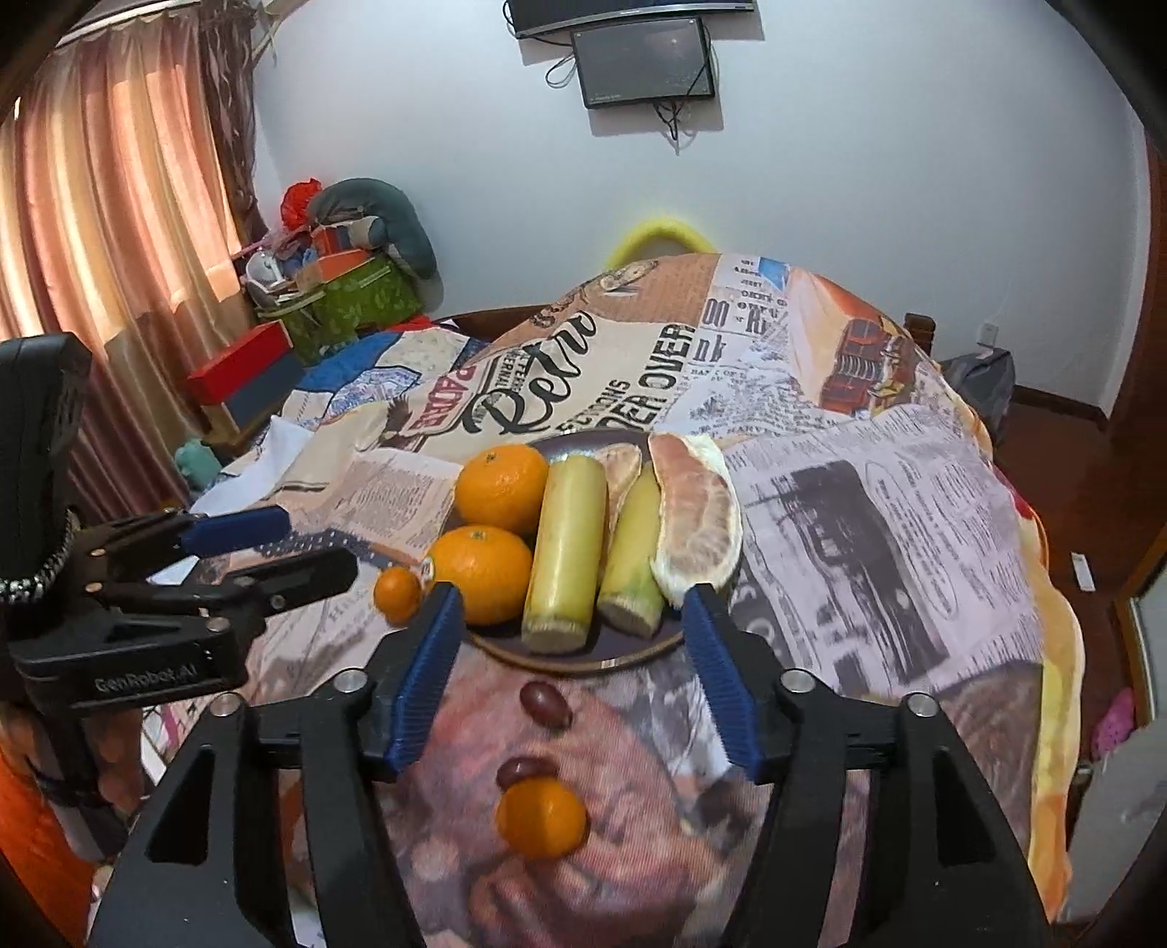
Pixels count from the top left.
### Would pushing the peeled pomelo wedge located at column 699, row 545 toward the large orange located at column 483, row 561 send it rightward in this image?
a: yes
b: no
b

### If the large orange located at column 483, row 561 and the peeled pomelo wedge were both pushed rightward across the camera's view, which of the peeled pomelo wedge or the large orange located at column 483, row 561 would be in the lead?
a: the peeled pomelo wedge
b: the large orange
a

